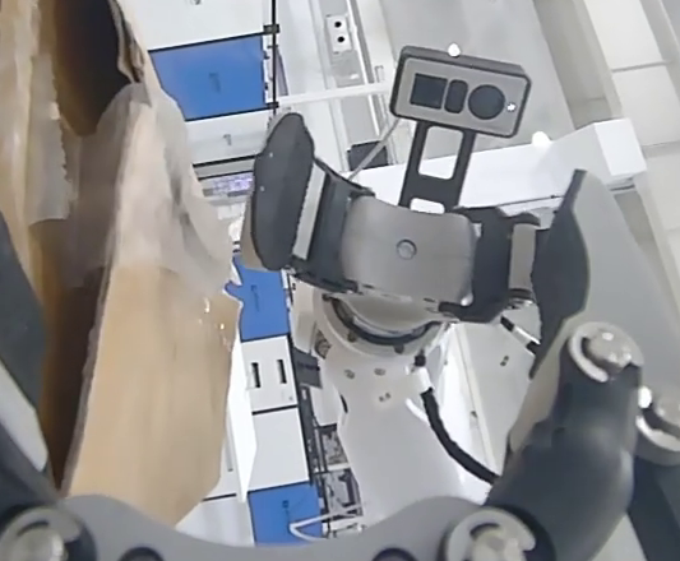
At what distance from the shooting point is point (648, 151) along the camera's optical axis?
16.646 ft

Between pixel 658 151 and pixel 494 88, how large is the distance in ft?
17.962

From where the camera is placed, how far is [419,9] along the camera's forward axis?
6.785m

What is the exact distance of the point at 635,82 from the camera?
198.40 inches

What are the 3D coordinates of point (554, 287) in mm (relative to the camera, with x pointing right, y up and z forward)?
(36, -1, 111)

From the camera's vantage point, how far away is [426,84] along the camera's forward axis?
0.997 ft

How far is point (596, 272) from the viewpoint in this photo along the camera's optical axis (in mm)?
102

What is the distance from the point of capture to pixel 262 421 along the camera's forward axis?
10.556 ft

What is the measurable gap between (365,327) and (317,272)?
86 mm

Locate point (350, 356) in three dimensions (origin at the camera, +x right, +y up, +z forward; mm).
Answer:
(5, -41, 361)

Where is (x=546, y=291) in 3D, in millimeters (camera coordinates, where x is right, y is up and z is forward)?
(36, -1, 114)

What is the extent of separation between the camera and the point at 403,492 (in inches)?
15.18

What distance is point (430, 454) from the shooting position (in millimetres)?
376

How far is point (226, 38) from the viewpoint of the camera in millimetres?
3733
